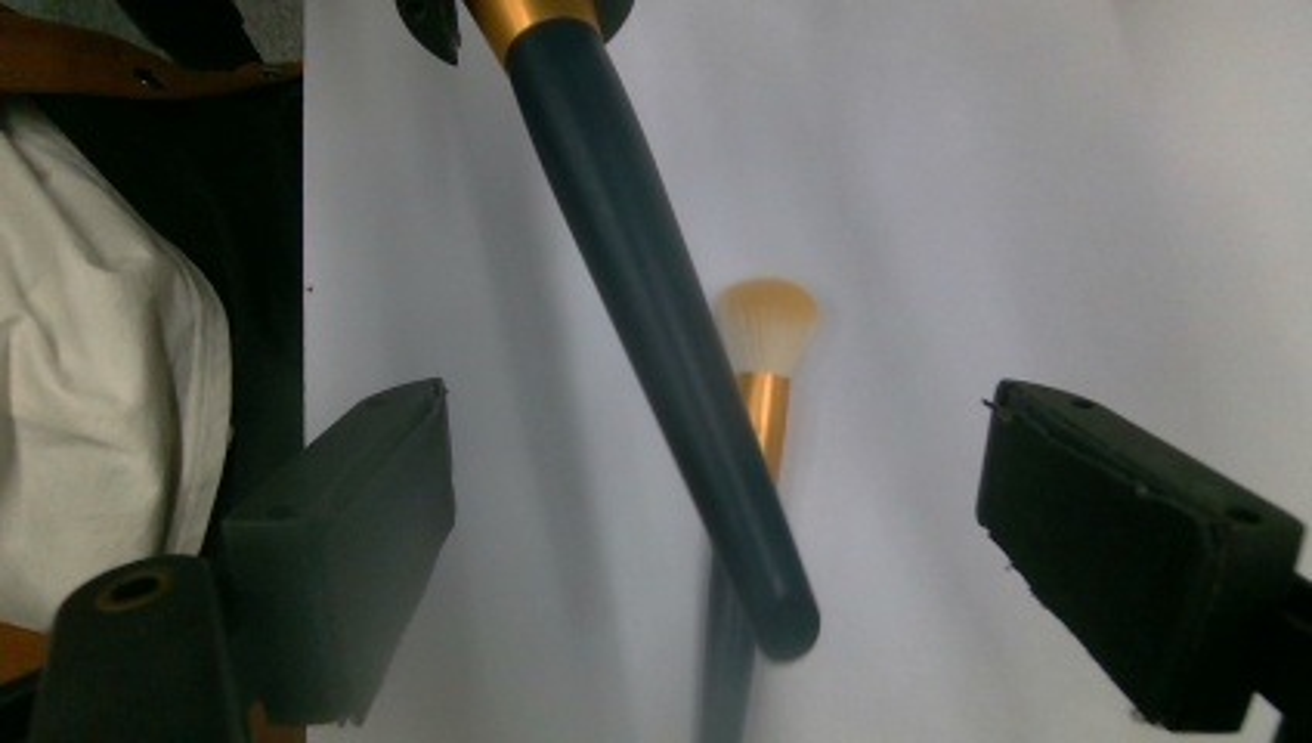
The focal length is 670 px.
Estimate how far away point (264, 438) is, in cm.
30.8
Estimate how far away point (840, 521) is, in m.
0.21
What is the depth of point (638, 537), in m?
0.21
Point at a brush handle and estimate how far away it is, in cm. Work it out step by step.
Pixel: (577, 109)
Edges: (628, 357), (711, 322)
Size in pixels = √((711 - 628)² + (357 - 322)²) = 90 px
Actual size ≈ 1.4 cm
Distance from the camera = focal length · actual size / size in pixels = 670 · 1.4 / 90 = 10.4 cm
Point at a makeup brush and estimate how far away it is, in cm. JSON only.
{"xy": [768, 308], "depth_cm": 20.0}
